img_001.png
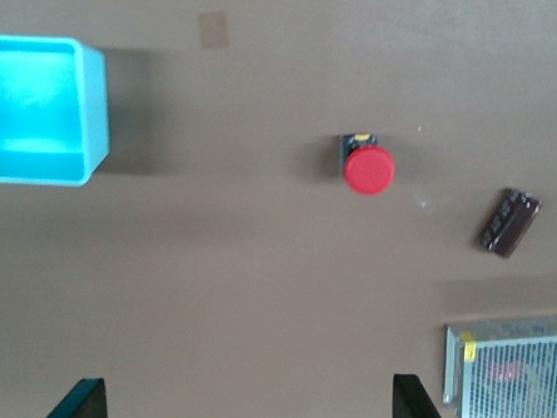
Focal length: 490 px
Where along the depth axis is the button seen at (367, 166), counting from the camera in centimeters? About 36.5 centimeters
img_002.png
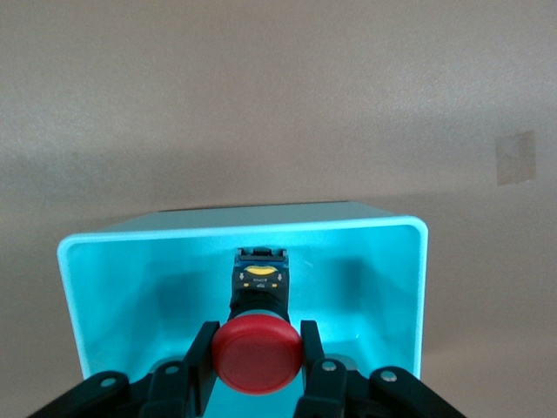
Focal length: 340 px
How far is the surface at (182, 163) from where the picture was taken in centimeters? About 19.0 centimeters
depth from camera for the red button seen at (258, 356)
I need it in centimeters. About 13.0 centimeters
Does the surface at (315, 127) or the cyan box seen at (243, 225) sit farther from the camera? The surface at (315, 127)
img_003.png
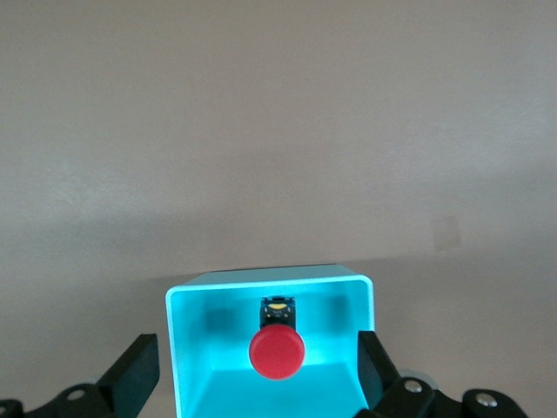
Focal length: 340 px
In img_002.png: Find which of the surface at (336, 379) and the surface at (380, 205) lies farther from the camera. The surface at (380, 205)
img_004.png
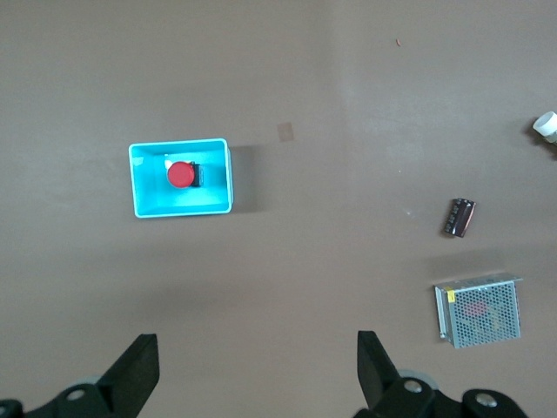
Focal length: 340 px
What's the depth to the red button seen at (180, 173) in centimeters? About 48.2 centimeters
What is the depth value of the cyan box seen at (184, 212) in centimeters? About 50.6 centimeters
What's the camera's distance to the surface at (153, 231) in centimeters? About 57.0 centimeters
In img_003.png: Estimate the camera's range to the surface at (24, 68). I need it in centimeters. About 28.9 centimeters
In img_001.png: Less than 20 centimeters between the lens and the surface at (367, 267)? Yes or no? No
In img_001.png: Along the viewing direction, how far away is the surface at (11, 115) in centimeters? About 42.6 centimeters
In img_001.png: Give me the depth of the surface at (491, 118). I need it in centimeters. About 43.1 centimeters
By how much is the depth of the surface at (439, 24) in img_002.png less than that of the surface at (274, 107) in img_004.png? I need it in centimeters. 37.0 centimeters
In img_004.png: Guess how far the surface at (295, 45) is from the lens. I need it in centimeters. About 53.9 centimeters
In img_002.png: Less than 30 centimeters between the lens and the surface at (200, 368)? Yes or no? Yes
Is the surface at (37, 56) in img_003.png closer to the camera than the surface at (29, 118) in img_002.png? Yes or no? No
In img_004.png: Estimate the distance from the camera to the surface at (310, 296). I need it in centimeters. About 57.9 centimeters
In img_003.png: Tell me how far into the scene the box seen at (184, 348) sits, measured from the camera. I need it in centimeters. About 25.0 centimeters
